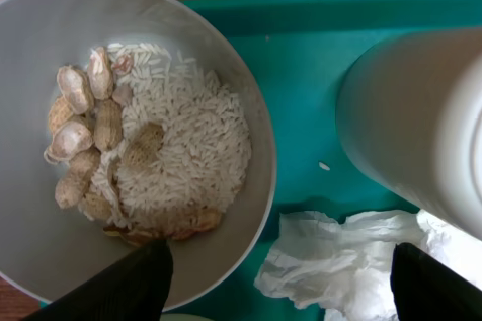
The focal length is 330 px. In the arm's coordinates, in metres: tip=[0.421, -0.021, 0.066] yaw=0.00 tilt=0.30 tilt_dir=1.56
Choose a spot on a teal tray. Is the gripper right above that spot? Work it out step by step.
Teal tray: pixel (300, 35)
Going straight down, the gripper lands at: (279, 186)
Gap right in the image ≈ 0.009 m
Gap up in the image ≈ 0.071 m
Image right, in the arm's axes = (cos(yaw), sin(yaw)) = (cos(0.00), sin(0.00)) = (1.000, 0.000)
Image up, in the arm's axes = (-sin(yaw), cos(yaw)) = (0.000, 1.000)
Move = gap right × image right + gap up × image up = 0.009 × (1.000, 0.000) + 0.071 × (0.000, 1.000) = (0.009, 0.071) m
New position = tip + move = (0.421, -0.021) + (0.009, 0.071) = (0.430, 0.050) m
Length of the move = √(0.009² + 0.071²) = 0.072 m
Lined up (within 0.02 m)? 0.072 ≥ 0.02, so no
